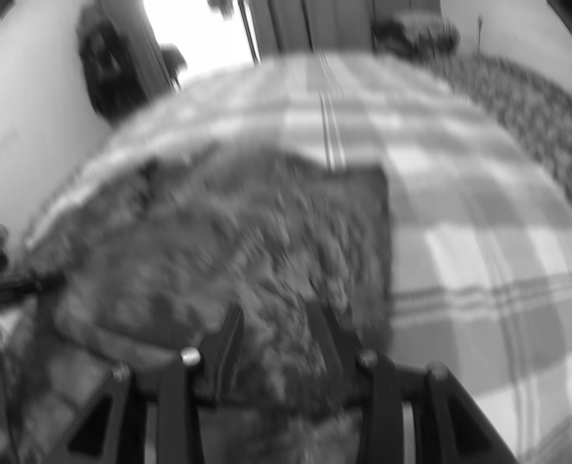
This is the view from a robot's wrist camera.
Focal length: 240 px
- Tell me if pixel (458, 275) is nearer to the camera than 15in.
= Yes
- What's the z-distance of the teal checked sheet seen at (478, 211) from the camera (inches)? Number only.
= 9.1
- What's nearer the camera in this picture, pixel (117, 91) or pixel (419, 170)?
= pixel (419, 170)
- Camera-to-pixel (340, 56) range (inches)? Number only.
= 43.9
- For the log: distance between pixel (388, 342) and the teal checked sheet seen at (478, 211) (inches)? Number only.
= 8.2
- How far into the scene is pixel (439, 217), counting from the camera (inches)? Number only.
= 9.2
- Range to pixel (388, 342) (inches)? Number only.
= 6.2
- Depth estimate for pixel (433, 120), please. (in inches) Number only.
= 16.6
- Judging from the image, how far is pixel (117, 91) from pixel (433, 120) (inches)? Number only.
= 97.3
